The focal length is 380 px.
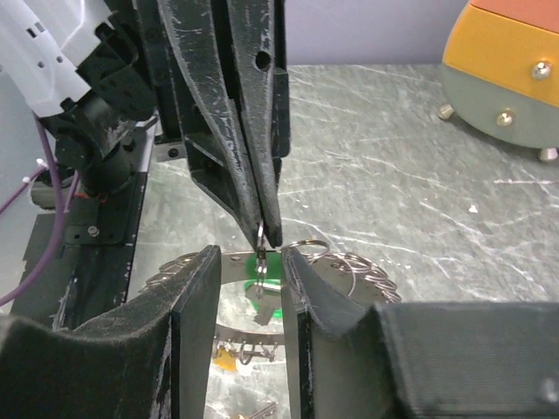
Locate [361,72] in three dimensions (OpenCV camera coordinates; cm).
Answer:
(14.4, -24.2, 67.3)

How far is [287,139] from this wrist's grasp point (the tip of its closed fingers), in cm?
9.6

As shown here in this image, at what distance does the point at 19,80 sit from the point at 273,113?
0.281 meters

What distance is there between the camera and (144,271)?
431 millimetres

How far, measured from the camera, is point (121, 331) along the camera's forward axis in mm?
66

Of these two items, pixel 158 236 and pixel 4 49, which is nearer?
pixel 4 49

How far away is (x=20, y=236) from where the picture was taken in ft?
1.457

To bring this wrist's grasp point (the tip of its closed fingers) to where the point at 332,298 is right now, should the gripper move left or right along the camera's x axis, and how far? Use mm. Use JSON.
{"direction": "right", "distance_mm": 24}

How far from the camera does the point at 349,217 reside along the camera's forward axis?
490mm

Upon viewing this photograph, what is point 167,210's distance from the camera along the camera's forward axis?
482mm

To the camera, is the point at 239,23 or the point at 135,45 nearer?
the point at 239,23

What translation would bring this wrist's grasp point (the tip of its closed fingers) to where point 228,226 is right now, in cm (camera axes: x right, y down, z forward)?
(-5.3, 0.3, 32.5)

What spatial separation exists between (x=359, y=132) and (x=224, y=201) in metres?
0.438

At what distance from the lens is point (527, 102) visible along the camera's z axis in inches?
19.77

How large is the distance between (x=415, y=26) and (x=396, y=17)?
0.131 ft

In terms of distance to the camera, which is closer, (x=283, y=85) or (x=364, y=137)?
(x=283, y=85)

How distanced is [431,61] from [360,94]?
0.635 feet

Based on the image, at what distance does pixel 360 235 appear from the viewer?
0.475m

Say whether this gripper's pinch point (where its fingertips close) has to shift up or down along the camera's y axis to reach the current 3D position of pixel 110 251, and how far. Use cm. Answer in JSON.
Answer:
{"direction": "down", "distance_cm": 3.2}

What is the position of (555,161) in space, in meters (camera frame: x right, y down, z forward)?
(0.405, -0.070, 0.567)

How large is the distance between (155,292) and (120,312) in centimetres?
1.4

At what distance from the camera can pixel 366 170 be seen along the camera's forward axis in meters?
0.539

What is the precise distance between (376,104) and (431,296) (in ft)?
1.089

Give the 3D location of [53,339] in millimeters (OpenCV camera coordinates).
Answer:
(-23, 13, 38)

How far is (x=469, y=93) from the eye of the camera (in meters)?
0.540

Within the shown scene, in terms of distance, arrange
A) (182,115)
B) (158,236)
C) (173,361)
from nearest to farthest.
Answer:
(173,361) < (182,115) < (158,236)

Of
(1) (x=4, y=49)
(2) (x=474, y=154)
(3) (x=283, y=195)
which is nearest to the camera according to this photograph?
(1) (x=4, y=49)
